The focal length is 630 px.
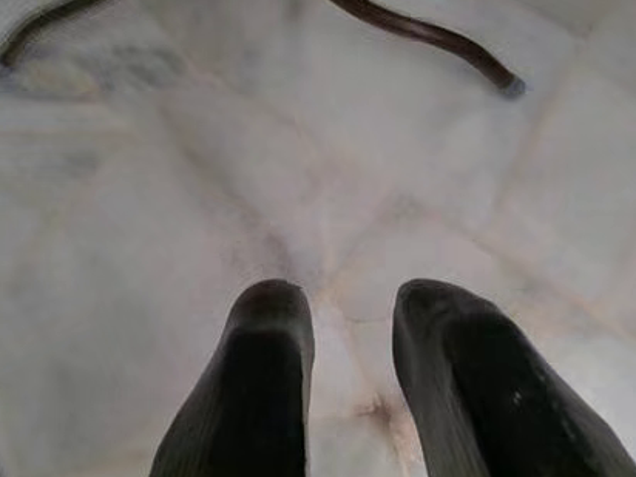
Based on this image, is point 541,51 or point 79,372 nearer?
point 79,372

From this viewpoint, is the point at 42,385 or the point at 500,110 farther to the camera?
the point at 500,110

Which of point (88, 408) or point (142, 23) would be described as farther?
point (142, 23)

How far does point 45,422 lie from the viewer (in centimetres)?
65.0

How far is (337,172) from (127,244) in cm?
26.0

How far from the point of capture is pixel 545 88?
80.5cm

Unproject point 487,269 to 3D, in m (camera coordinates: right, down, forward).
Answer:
(0.189, 0.036, 0.708)

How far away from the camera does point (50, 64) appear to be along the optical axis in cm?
80.2

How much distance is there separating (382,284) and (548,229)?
205 mm

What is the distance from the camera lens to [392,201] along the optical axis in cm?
73.1

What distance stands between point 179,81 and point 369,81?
0.785 ft

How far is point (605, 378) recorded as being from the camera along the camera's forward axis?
67.7 centimetres

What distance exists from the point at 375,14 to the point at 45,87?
0.431 m

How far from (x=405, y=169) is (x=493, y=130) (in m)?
0.123

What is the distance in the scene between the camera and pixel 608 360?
0.683m

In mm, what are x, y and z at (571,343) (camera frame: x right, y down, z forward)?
(275, 115, 686)

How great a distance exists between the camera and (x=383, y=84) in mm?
790

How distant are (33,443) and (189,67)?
1.587 feet

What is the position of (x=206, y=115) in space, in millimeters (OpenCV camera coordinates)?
(-139, -151, 770)

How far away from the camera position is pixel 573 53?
82.9 centimetres

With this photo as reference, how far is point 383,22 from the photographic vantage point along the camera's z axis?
0.674 m
